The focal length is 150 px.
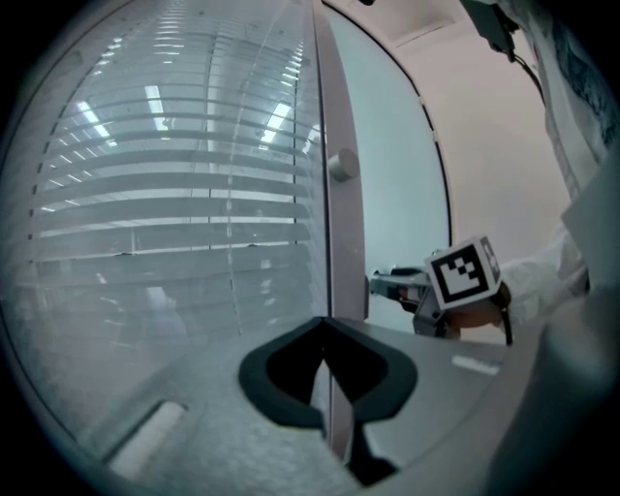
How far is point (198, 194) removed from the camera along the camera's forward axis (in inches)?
3.28

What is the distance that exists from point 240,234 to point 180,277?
5.3 cm

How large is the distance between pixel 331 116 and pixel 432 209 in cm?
50.7

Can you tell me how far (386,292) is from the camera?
0.660ft

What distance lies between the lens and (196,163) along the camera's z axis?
81 millimetres

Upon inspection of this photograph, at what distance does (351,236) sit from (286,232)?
0.227ft

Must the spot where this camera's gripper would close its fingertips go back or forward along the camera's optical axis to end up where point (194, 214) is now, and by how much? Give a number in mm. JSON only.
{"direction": "back", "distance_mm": 27}

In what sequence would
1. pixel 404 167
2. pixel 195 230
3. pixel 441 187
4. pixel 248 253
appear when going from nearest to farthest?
pixel 195 230 → pixel 248 253 → pixel 404 167 → pixel 441 187

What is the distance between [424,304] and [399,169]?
301 millimetres

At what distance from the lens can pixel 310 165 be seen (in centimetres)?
13.6

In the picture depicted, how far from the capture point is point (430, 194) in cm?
43.6

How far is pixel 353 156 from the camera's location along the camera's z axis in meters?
0.136

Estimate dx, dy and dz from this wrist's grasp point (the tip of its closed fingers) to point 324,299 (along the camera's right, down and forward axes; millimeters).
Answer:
(2, 5, 37)

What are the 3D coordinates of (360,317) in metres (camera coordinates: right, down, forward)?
(0.053, 0.084, 0.154)

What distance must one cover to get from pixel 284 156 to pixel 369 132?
9.05 inches

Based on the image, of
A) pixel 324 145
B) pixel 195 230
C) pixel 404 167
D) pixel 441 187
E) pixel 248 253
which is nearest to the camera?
pixel 195 230

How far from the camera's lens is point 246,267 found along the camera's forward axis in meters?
0.106

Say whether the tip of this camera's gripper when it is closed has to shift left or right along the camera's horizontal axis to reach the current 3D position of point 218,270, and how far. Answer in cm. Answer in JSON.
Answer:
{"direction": "left", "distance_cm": 7.8}

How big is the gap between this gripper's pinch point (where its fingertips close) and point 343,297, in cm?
4.8

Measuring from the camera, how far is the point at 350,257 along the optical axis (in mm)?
152

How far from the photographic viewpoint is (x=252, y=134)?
4.07 inches

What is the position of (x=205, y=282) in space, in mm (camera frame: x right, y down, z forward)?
(-78, 27, 89)

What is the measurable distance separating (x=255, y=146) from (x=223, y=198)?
54 mm

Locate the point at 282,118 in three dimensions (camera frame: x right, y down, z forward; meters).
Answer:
(-0.032, -0.126, 0.117)

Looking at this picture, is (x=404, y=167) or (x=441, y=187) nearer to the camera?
(x=404, y=167)

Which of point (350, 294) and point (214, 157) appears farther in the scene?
point (350, 294)

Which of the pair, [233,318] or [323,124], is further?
[323,124]
